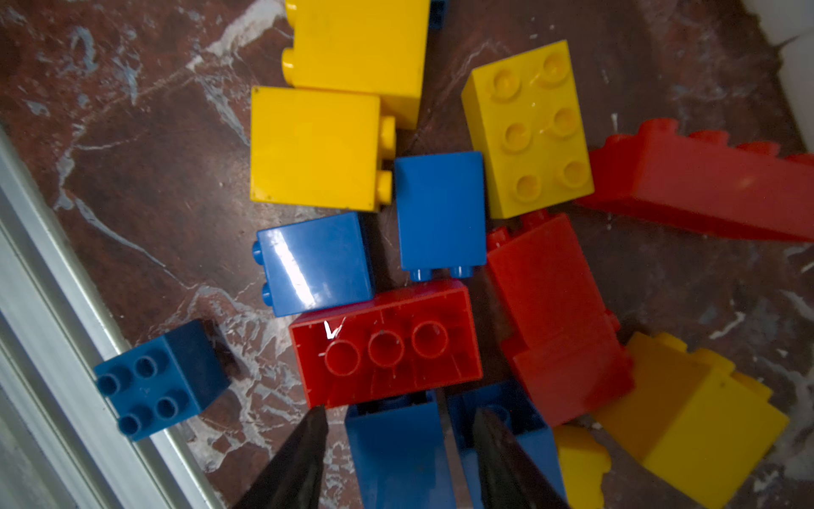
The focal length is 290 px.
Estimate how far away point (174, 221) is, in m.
0.122
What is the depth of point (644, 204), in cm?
9.2
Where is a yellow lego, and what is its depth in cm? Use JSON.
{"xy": [696, 423], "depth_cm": 9.4}
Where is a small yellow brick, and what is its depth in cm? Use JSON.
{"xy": [323, 138], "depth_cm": 8.7}
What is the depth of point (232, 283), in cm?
12.4
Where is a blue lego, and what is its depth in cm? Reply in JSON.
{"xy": [162, 382], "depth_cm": 10.9}
